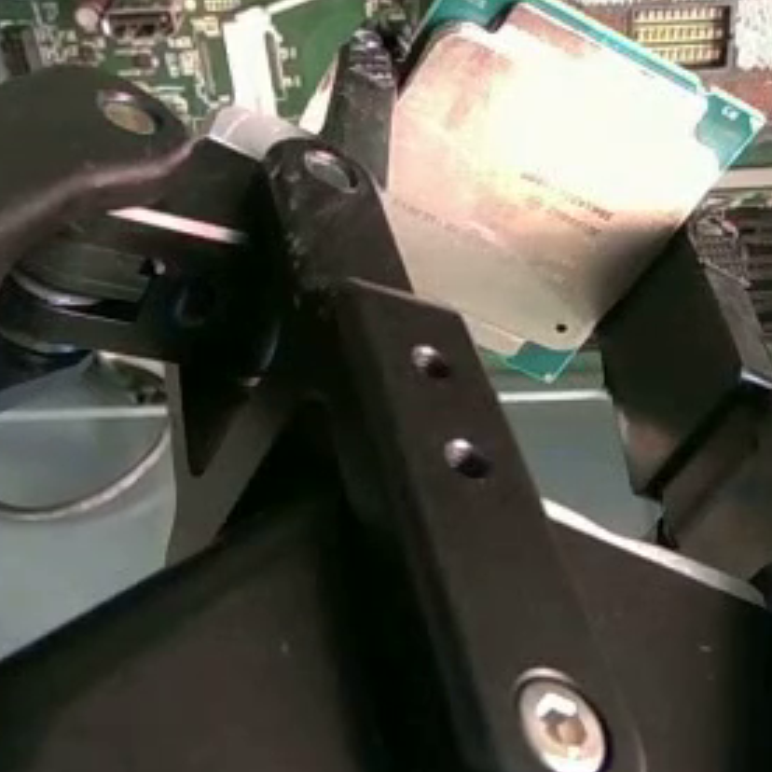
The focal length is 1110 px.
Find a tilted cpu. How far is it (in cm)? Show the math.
Position in the image: (552, 186)
Endpoints: (393, 103), (658, 252)
Size in the image = sqrt((658 - 393)^2 + (252 - 103)^2) = 304 px
Actual size: about 4.1 cm
Distance = focal length * actual size / size in the image = 1110 * 4.1 / 304 = 15.0 cm
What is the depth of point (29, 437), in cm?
27.8
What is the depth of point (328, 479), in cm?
8.5
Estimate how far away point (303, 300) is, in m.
0.10
